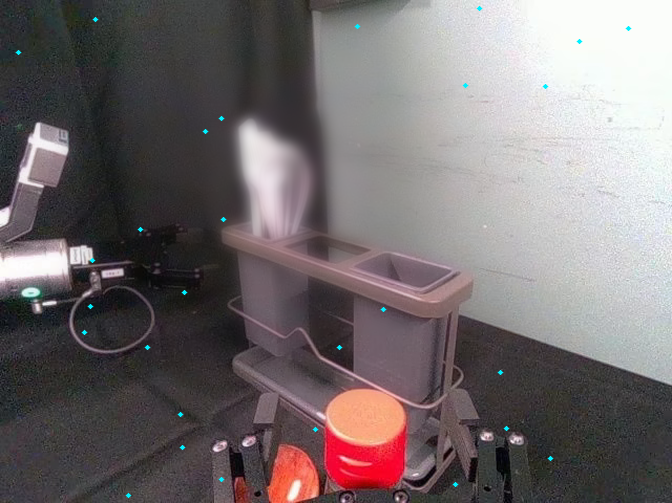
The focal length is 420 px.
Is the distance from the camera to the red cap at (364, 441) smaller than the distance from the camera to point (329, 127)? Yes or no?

Yes

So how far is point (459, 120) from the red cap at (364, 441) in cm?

76.4 cm

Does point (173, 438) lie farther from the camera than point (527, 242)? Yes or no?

No

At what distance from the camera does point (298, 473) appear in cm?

29.6 cm

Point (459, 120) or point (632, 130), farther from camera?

Point (459, 120)

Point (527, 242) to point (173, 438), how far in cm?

67.1 cm

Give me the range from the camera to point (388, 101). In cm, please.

87.9 cm

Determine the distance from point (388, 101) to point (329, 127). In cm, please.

18.6 cm

